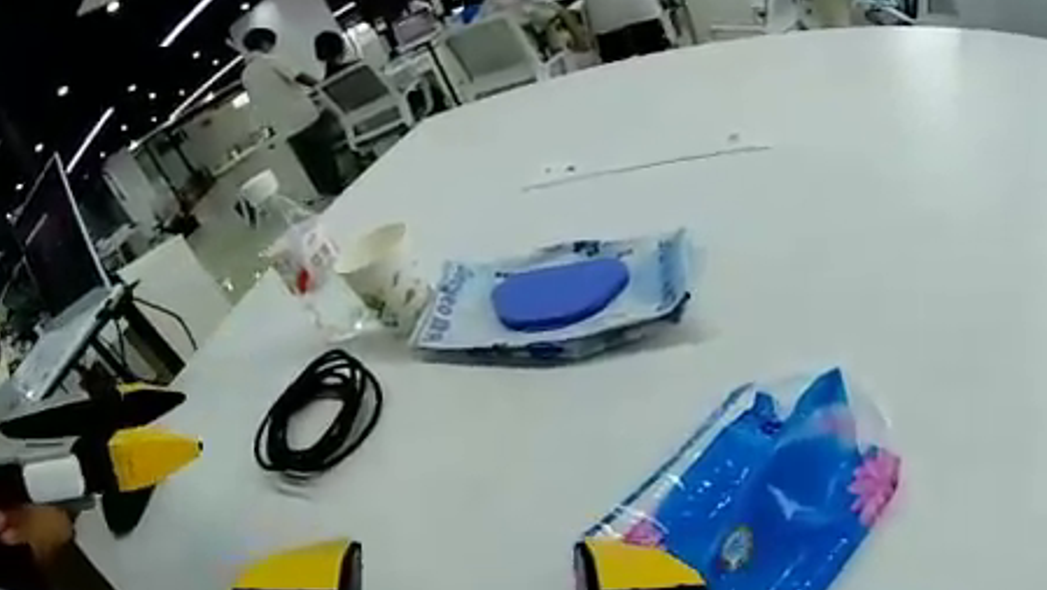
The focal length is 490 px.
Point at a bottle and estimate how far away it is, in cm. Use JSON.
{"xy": [301, 253], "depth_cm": 41.3}
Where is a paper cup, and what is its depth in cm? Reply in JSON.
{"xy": [374, 264], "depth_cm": 38.0}
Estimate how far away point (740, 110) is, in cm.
50.3
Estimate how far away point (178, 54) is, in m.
4.497
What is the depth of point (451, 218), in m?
0.589
